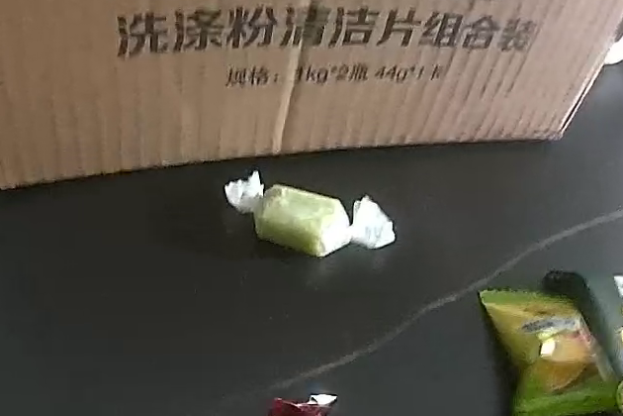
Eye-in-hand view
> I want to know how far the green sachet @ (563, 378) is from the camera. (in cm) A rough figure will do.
Estimated at 15 cm.
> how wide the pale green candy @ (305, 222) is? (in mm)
Somewhere near 18 mm.
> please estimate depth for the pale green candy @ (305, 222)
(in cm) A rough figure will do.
Estimated at 17 cm.
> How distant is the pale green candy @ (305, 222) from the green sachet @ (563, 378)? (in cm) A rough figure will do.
Best guess: 9 cm.
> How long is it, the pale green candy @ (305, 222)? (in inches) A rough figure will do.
About 1 in, I think.
